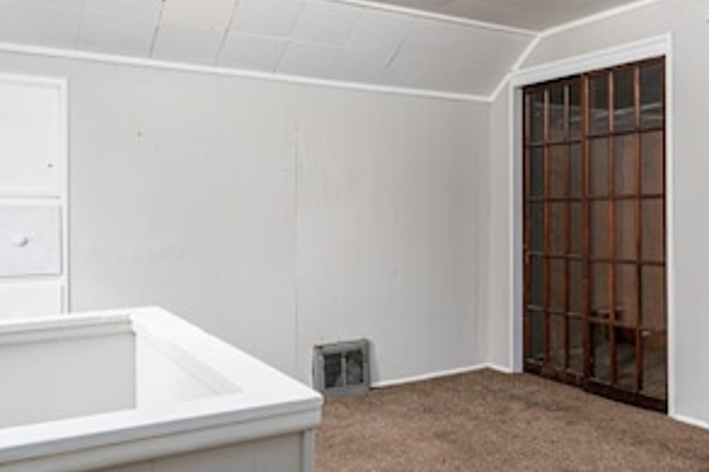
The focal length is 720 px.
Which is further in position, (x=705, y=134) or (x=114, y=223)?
(x=114, y=223)

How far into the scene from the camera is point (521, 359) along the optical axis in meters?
5.04

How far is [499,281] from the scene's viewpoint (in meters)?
5.14

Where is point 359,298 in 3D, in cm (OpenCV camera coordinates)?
(7, 41, 487)

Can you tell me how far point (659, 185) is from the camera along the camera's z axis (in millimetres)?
3866

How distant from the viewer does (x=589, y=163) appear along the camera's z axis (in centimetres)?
435

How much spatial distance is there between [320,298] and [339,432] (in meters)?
1.03

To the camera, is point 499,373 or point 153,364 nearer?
point 153,364

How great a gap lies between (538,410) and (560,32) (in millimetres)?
2397

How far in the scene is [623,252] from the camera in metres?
4.14

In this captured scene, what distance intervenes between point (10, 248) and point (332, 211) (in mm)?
1723

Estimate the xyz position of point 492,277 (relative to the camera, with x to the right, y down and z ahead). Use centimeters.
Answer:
(102, 30, 522)

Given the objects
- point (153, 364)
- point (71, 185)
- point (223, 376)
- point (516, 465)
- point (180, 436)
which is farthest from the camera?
point (71, 185)

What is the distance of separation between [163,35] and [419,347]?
2.54 meters

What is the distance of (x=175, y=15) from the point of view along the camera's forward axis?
3.98 meters

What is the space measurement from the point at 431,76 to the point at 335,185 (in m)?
0.98

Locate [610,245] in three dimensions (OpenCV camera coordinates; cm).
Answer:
(157, 6, 422)

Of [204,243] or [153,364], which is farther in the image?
[204,243]

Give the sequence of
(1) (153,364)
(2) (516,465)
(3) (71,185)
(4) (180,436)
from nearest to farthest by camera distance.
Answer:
(4) (180,436) < (1) (153,364) < (2) (516,465) < (3) (71,185)

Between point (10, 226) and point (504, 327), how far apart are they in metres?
3.03

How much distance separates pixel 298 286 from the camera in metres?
4.71

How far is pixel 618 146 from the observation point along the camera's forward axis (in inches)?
163

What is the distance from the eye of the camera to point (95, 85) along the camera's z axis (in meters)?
4.15
